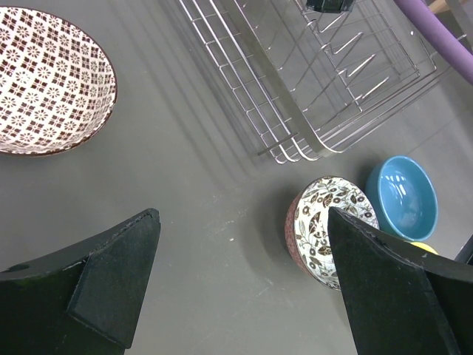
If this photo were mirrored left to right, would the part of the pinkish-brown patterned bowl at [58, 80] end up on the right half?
yes
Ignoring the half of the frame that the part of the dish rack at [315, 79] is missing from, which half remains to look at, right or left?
right
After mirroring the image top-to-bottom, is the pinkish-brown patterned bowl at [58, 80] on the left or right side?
left
